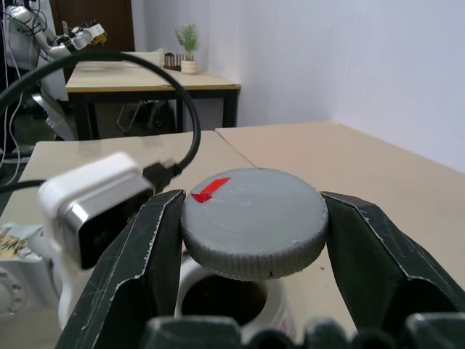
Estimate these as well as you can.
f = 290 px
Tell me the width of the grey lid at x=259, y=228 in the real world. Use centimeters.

4.4

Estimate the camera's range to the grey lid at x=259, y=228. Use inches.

3.4

